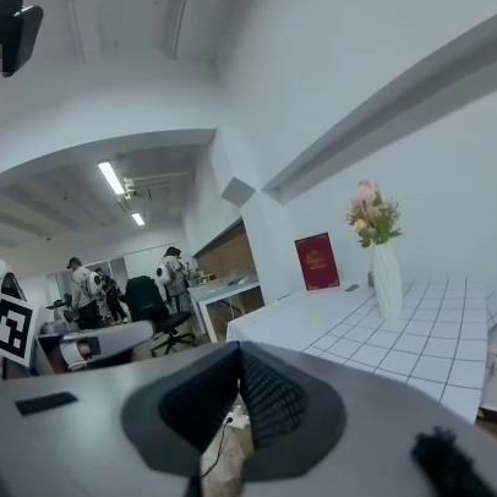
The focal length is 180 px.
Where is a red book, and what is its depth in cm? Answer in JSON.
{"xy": [315, 250], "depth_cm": 88.6}
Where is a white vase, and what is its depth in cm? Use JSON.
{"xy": [388, 283], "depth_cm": 39.9}
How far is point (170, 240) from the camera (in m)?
5.712
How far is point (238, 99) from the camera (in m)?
1.285
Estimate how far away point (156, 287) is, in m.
2.526
